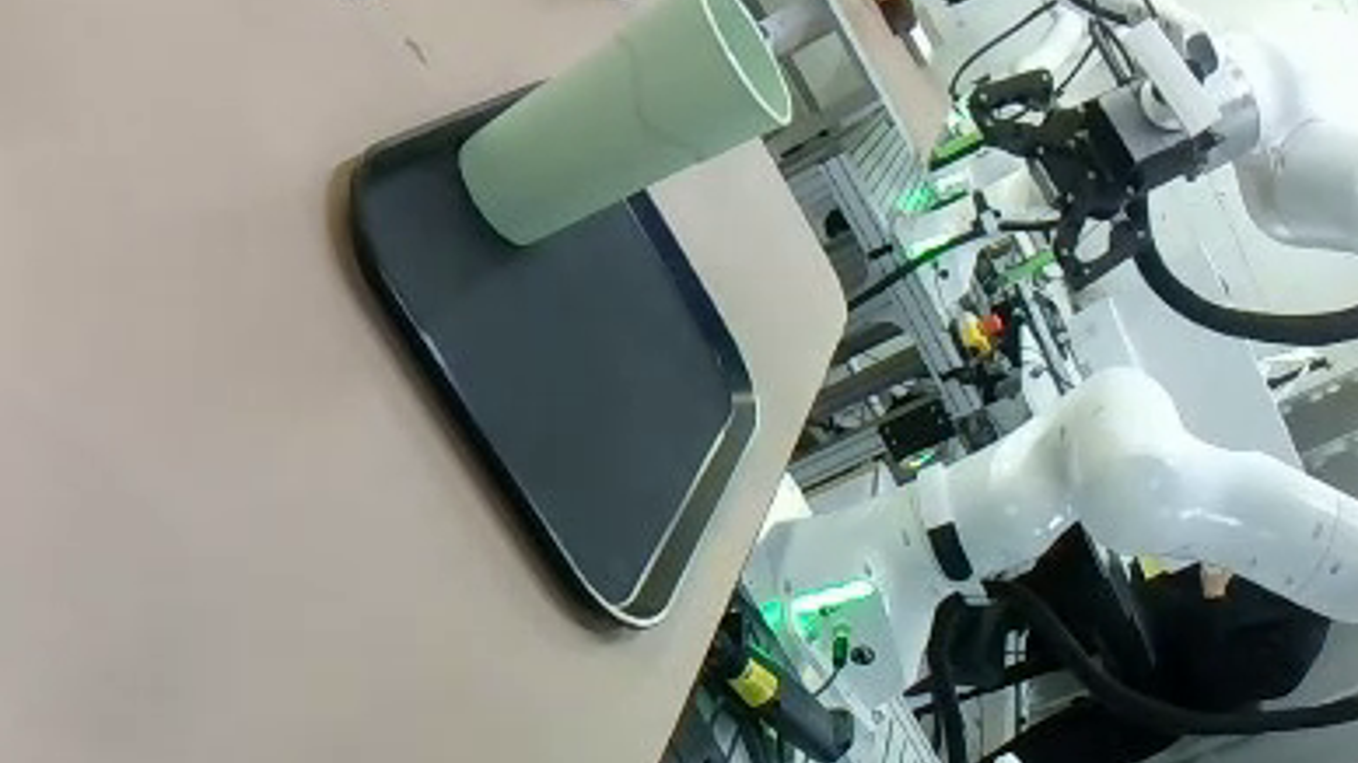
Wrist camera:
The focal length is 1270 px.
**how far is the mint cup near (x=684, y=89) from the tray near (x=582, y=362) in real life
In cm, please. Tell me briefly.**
Approximately 16.8 cm.

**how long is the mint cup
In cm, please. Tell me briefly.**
17.1 cm end to end.

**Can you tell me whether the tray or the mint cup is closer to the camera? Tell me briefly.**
The closer one is the mint cup.

